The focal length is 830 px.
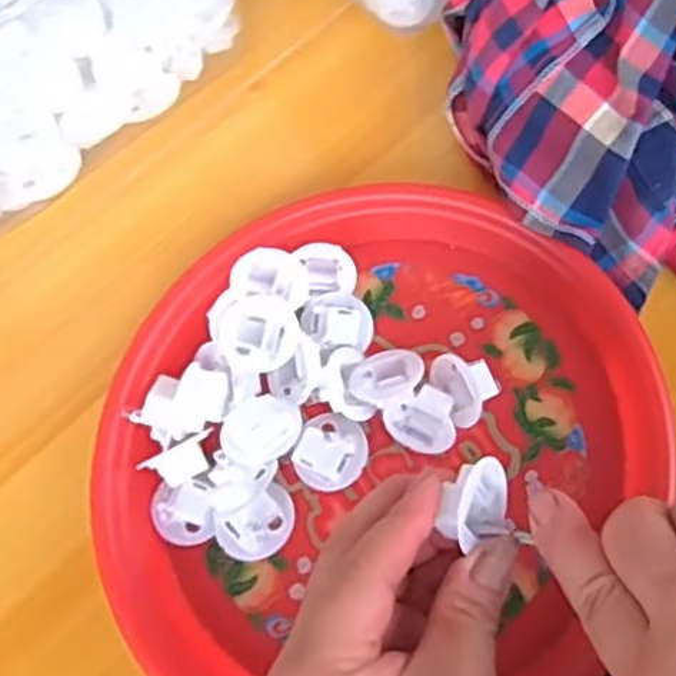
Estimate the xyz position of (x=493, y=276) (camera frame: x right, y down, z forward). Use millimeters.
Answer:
(76, -30, 396)

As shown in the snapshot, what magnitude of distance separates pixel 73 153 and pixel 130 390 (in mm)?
120

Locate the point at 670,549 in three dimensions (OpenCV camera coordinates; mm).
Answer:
(97, 62, 235)

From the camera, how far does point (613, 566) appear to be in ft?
0.817

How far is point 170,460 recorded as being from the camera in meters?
0.382

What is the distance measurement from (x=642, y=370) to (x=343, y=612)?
0.568ft

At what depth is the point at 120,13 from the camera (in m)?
0.370

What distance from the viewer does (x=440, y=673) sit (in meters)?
0.255

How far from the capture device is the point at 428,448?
14.87 inches

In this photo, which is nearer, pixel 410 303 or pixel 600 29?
pixel 600 29

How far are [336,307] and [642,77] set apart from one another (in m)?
0.173

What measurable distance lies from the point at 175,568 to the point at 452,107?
9.48 inches

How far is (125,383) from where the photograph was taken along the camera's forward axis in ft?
1.274

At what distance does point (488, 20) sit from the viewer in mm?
361

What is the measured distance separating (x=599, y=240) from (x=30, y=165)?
0.264m

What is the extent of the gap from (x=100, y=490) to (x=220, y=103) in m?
0.196

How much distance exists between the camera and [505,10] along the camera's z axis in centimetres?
35.3

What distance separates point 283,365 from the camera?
0.389 meters

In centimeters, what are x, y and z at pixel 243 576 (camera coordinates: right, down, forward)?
(-3.6, 10.0, 38.3)
